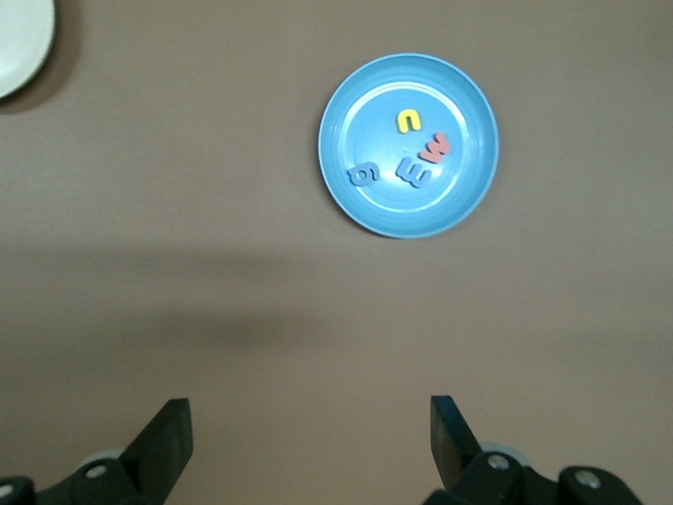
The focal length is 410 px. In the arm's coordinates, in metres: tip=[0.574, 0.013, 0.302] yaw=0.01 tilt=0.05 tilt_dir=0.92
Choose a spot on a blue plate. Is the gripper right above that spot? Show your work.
Blue plate: at (407, 137)
Going straight down, the gripper lands at: (319, 285)
Offset right in the picture ~ 0.104 m
Offset up in the picture ~ 0.166 m
Picture right, in the arm's axes = (cos(yaw), sin(yaw)) = (cos(0.01), sin(0.01)) = (1.000, 0.010)
Picture up, in the arm's axes = (-sin(yaw), cos(yaw)) = (-0.010, 1.000)
Move = offset right * picture right + offset up * picture up = 0.104 * (1.000, 0.010) + 0.166 * (-0.010, 1.000) = (0.102, 0.167) m
Target = tip + move = (0.574, 0.013) + (0.102, 0.167) = (0.676, 0.180) m
Length of the move = sqrt(0.102**2 + 0.167**2) = 0.196 m
Lined up (within 0.02 m)? 0.196 >= 0.02, so no
